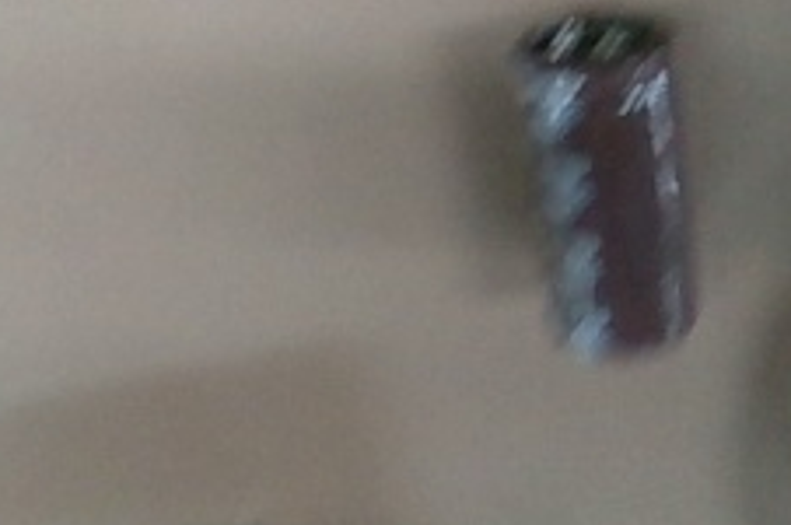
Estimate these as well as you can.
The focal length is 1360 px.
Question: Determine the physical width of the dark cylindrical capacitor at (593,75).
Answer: 0.027 m

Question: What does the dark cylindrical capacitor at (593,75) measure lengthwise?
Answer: 0.066 m

